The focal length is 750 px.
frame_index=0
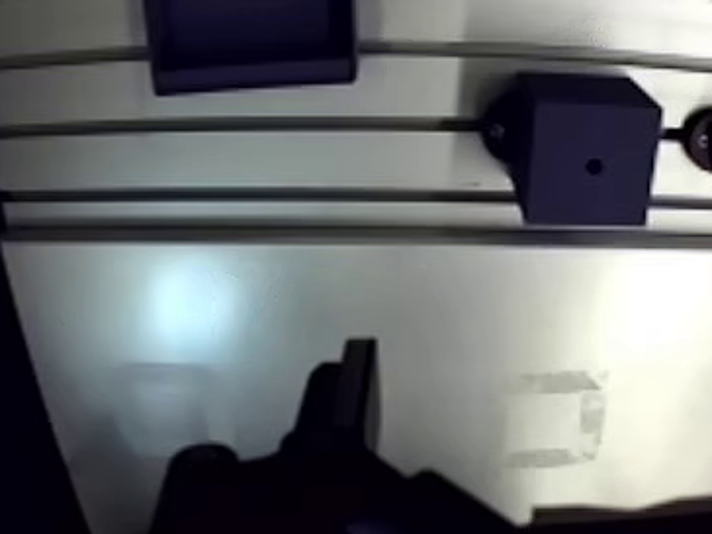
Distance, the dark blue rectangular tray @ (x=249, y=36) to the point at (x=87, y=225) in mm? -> 187
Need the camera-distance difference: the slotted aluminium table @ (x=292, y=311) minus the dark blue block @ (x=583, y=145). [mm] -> 132
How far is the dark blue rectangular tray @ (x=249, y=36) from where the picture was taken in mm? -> 445
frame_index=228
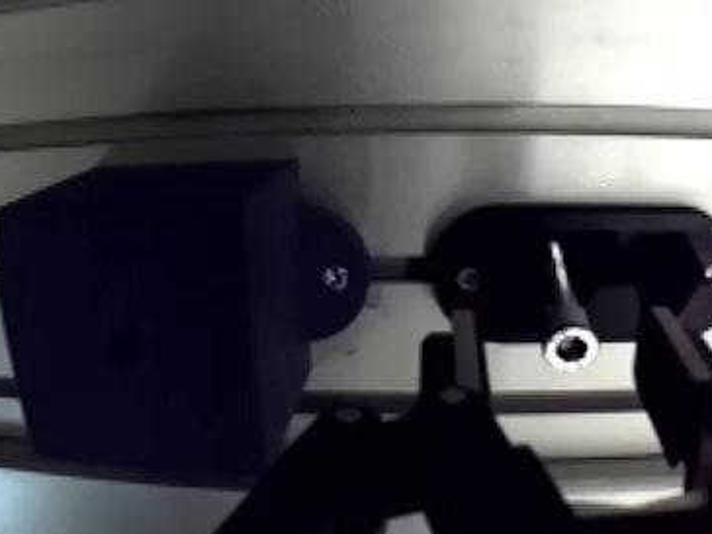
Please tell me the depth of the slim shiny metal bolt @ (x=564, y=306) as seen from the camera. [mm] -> 201
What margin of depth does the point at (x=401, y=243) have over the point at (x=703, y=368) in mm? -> 107
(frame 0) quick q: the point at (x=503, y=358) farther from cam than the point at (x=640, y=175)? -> yep
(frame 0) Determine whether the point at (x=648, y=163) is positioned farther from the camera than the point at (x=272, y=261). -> nope
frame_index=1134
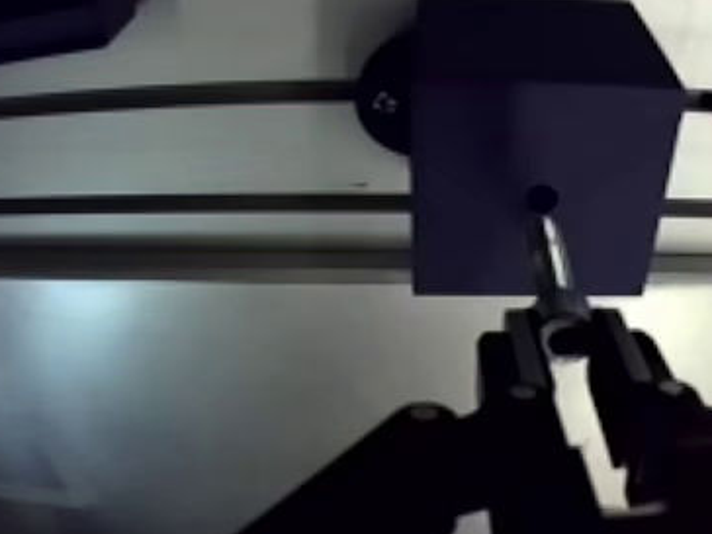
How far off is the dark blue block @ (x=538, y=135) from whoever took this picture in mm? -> 197
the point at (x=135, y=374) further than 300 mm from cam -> yep
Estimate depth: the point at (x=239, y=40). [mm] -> 259
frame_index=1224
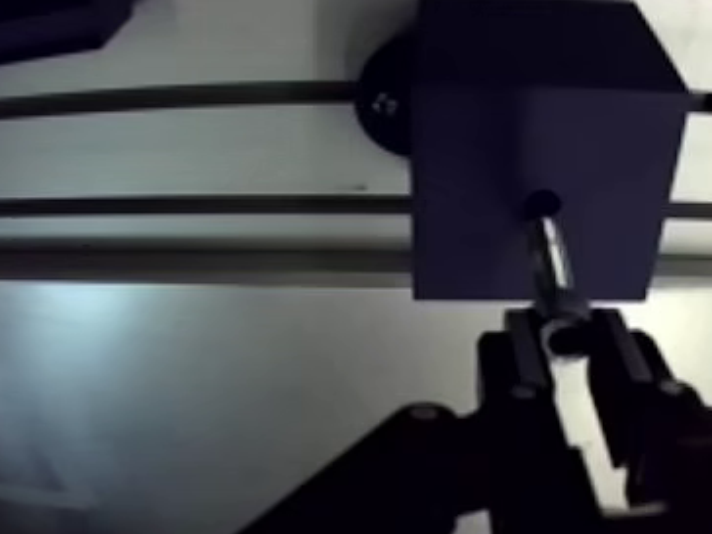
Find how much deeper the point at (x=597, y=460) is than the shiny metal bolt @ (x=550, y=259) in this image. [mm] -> 194
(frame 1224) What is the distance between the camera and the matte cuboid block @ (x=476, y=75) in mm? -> 190
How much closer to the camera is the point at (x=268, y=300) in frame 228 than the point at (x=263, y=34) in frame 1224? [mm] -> 49
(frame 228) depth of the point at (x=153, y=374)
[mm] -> 193
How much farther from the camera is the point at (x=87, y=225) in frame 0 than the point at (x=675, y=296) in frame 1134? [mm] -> 217
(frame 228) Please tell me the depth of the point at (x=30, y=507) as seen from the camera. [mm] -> 288
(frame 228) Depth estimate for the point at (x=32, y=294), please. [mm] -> 191
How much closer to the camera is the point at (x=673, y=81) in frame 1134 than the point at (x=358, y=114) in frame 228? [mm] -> 55
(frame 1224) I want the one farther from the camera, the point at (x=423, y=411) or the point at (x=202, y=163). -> point at (x=202, y=163)
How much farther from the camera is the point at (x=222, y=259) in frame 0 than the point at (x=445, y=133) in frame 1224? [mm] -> 321
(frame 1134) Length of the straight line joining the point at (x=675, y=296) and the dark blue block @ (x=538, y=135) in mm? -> 147
